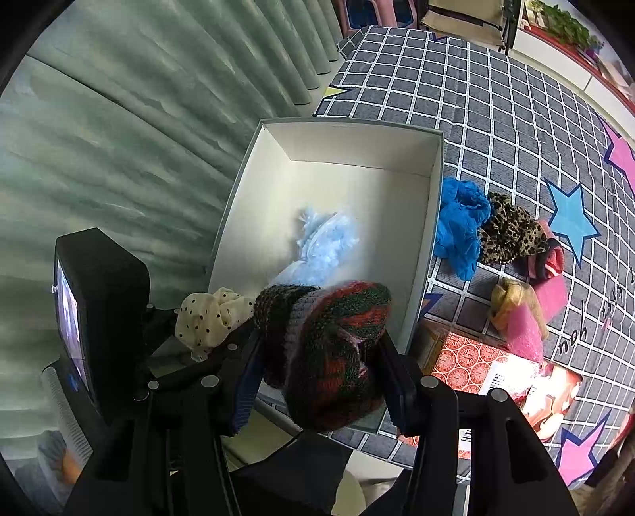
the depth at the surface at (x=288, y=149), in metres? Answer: Approximately 0.300 m.
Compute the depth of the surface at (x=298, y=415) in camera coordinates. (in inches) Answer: About 3.1 in from the camera.
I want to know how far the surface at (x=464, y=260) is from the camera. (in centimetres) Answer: It's roughly 22.2 cm from the lens.
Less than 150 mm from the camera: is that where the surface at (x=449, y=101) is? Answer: no
